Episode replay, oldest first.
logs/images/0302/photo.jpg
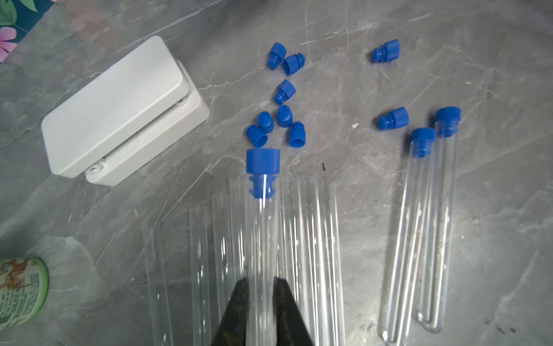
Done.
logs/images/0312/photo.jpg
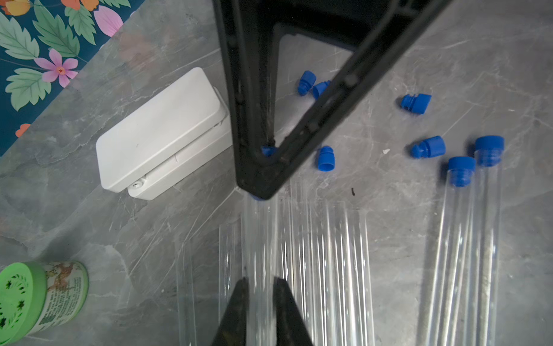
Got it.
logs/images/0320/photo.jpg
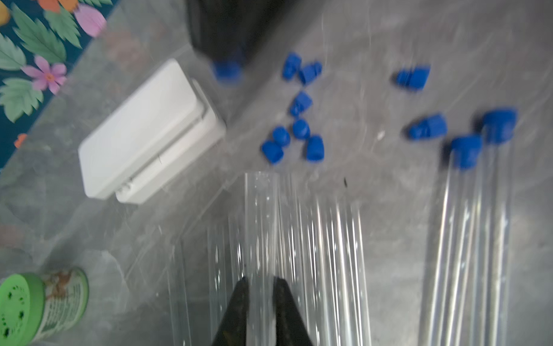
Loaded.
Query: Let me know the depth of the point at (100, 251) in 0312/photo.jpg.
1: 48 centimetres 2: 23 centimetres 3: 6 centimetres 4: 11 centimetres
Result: 2
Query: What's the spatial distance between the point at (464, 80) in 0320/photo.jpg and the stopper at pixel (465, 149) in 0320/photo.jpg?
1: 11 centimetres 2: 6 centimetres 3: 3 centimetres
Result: 2
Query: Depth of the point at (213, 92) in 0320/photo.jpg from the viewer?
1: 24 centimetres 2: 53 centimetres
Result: 1
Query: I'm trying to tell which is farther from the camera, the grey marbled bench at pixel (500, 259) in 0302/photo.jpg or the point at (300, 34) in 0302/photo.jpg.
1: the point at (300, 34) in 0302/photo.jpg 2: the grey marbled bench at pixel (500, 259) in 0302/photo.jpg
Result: 1
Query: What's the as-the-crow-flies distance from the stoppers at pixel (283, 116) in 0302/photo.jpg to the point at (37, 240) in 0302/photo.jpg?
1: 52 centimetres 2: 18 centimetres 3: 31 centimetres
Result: 3
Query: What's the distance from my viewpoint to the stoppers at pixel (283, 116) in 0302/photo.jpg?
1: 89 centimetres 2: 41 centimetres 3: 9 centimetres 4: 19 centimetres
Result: 4
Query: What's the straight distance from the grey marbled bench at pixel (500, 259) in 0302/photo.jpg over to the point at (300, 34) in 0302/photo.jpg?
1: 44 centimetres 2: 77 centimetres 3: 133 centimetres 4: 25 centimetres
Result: 4
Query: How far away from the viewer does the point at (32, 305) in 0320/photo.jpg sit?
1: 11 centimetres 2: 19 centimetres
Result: 2
